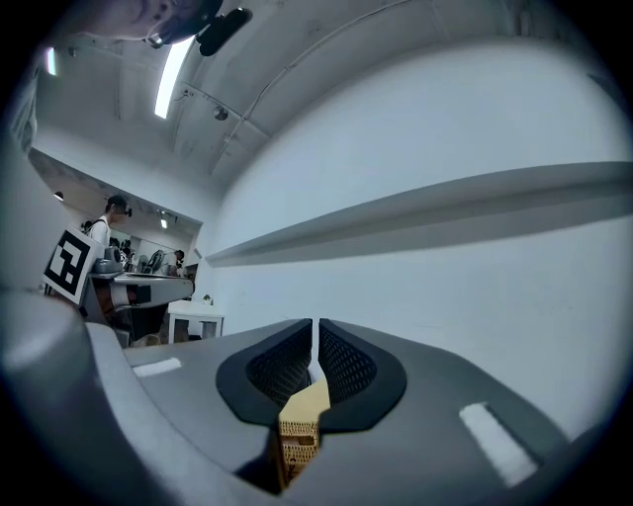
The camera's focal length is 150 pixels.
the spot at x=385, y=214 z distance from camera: 58 cm.
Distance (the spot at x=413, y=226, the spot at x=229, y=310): 168 cm.
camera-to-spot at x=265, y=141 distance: 178 cm.
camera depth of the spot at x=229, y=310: 132 cm.
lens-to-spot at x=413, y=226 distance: 53 cm.
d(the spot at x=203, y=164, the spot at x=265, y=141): 165 cm.
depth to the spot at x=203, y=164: 229 cm.
